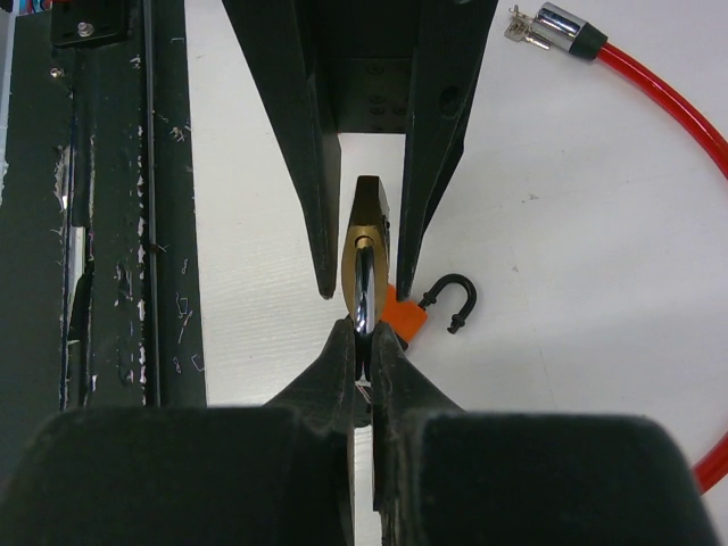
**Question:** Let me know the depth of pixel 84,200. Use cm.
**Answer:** The depth is 36.8 cm.

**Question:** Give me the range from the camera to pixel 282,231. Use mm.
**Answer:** Pixel 282,231 sits about 349 mm away.

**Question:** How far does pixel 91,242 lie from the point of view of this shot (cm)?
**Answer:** Approximately 35.9 cm.

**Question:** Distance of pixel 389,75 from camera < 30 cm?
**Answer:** yes

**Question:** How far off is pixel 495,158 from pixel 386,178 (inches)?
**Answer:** I'd say 3.5 in.

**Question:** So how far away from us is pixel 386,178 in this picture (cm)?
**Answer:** Around 35.6 cm.

